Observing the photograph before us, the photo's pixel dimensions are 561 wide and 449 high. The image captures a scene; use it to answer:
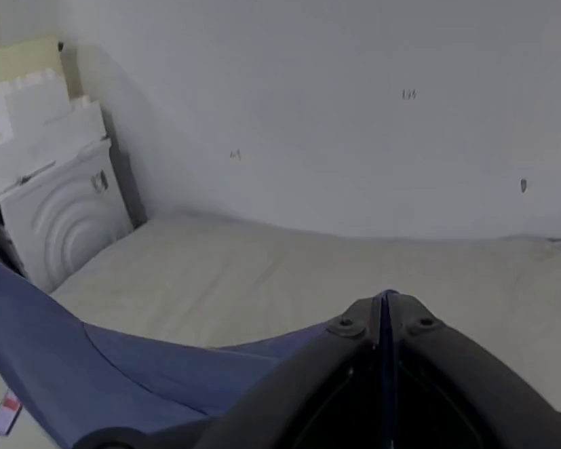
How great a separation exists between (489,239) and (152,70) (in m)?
1.370

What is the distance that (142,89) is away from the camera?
4.896ft

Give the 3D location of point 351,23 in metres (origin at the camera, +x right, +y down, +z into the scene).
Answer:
(0.182, -0.562, 0.969)

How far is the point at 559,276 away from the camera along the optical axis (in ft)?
2.741

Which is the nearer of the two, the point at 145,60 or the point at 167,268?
the point at 167,268

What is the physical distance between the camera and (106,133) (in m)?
1.639

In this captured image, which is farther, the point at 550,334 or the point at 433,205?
the point at 433,205

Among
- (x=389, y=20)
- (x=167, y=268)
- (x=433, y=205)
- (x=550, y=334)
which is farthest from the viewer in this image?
(x=167, y=268)

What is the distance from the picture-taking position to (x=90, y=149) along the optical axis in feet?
4.888

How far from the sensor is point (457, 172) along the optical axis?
3.440 feet

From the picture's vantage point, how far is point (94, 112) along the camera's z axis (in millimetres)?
1545

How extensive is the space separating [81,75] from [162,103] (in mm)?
584

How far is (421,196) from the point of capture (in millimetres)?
1140

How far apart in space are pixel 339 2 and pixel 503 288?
914 millimetres

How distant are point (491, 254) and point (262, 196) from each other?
32.44 inches

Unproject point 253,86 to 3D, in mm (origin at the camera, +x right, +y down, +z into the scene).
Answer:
(-103, -446, 1229)

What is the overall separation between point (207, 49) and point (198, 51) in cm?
4.3

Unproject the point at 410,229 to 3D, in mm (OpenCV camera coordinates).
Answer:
(418, 24, 1216)

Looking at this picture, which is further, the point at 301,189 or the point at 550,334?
the point at 301,189

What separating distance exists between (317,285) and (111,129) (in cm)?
123.7

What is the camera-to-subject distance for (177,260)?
52.61 inches

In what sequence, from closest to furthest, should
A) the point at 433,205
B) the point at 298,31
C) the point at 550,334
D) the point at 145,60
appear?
1. the point at 550,334
2. the point at 298,31
3. the point at 433,205
4. the point at 145,60

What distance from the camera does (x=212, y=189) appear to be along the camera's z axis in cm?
155.2
